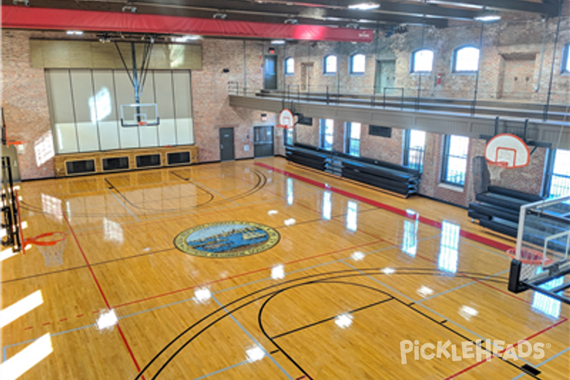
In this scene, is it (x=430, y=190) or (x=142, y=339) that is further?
(x=430, y=190)

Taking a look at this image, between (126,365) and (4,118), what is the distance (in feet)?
54.5

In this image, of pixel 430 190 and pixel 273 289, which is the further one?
pixel 430 190

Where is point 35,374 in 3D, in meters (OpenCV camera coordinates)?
(-4.00, 2.96, 6.79)

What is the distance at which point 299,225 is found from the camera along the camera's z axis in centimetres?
1383

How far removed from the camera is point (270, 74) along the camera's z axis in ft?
84.7

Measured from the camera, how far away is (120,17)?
12.6m

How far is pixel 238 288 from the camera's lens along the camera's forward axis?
31.7 ft

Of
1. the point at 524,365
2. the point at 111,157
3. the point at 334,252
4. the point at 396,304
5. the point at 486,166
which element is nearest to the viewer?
the point at 524,365

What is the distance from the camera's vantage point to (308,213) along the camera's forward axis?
49.5ft

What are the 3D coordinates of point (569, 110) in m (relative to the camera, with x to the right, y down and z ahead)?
(7.50, -2.09, 11.12)

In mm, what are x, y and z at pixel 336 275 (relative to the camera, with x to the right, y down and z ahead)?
(1251, 2081, 10250)

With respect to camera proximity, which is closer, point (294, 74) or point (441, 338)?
point (441, 338)

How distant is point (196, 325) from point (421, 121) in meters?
9.04

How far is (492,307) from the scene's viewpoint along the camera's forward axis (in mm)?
8828

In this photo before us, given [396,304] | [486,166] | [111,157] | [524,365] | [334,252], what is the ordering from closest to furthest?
[524,365], [396,304], [334,252], [486,166], [111,157]

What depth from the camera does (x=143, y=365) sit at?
701 cm

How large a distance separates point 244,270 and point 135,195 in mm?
8887

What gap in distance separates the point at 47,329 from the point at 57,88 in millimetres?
15340

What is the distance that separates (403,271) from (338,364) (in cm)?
405

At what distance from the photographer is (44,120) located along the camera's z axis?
1986 centimetres

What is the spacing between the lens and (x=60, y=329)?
8.07 meters

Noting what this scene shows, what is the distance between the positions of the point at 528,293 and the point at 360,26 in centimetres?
1224
